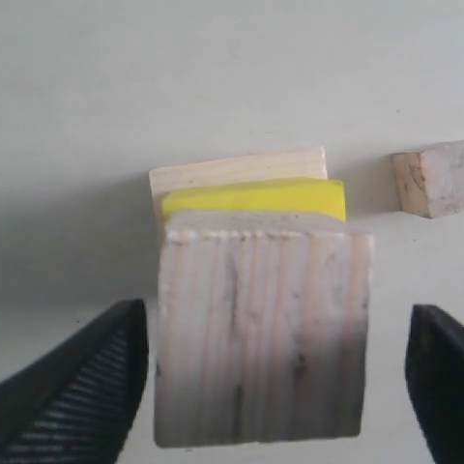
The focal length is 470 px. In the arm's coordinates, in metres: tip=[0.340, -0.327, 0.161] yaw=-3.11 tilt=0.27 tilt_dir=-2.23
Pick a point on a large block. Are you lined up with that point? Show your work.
Large block: pixel (223, 326)
Going straight down, the gripper lands at: (284, 337)
Gap right in the image ≈ -0.016 m
Gap up in the image ≈ 0.008 m
Image right, in the arm's axes = (cos(yaw), sin(yaw)) = (cos(-3.11), sin(-3.11)) = (-1.000, -0.032)
Image up, in the arm's axes = (-sin(yaw), cos(yaw)) = (0.032, -1.000)
Move = gap right × image right + gap up × image up = -0.016 × (-1.000, -0.032) + 0.008 × (0.032, -1.000) = (0.016, -0.007) m
New position = tip + move = (0.340, -0.327) + (0.016, -0.007) = (0.356, -0.334) m
Distance to move = √(0.016² + (-0.007)²) = 0.017 m
Lined up (within 0.02 m)? 0.017 < 0.02, so yes
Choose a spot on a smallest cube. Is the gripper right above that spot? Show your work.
Smallest cube: pixel (442, 179)
Going straight down, the gripper lands at: (284, 337)
Gap right in the image ≈ 0.116 m
Gap up in the image ≈ 0.026 m
Image right, in the arm's axes = (cos(yaw), sin(yaw)) = (cos(-3.11), sin(-3.11)) = (-1.000, -0.032)
Image up, in the arm's axes = (-sin(yaw), cos(yaw)) = (0.032, -1.000)
Move = gap right × image right + gap up × image up = 0.116 × (-1.000, -0.032) + 0.026 × (0.032, -1.000) = (-0.115, -0.030) m
New position = tip + move = (0.340, -0.327) + (-0.115, -0.030) = (0.225, -0.357) m
Distance to move = √((-0.115)² + (-0.030)²) = 0.119 m
Lined up (within 0.02 m)? 0.119 ≥ 0.02, so no
